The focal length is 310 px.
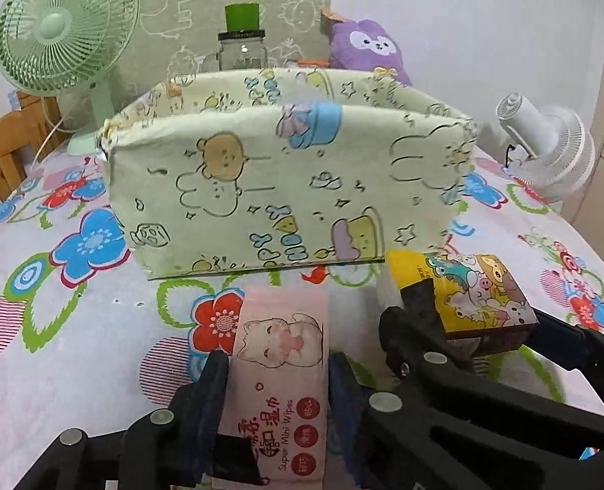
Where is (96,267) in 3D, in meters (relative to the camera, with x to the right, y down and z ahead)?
(-0.144, 0.012, 0.183)

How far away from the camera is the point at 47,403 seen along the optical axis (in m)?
0.104

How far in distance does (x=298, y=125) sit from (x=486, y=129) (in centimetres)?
83.9

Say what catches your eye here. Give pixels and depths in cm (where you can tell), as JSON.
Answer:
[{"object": "pale yellow fabric storage box", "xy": [272, 199], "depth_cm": 14.7}, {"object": "green lid", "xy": [243, 17], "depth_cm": 36.0}, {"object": "green desk fan", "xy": [65, 38]}]

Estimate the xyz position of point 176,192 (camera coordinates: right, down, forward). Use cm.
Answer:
(-5.8, -2.5, 13.4)

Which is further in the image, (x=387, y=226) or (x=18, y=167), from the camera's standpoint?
(x=18, y=167)

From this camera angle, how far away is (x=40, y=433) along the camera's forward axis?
0.293ft

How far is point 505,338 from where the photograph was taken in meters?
0.111

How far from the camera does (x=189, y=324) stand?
5.99 inches

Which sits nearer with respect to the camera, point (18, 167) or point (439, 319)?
point (439, 319)

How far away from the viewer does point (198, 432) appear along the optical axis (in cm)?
6.6

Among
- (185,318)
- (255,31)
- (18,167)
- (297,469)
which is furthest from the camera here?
(18,167)

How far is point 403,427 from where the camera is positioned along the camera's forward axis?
0.055 meters

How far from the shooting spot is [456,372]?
0.220 feet

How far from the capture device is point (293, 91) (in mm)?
247

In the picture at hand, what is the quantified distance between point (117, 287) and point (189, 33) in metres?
0.516

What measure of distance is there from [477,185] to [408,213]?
19.4 centimetres

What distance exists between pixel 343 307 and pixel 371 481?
0.110 meters
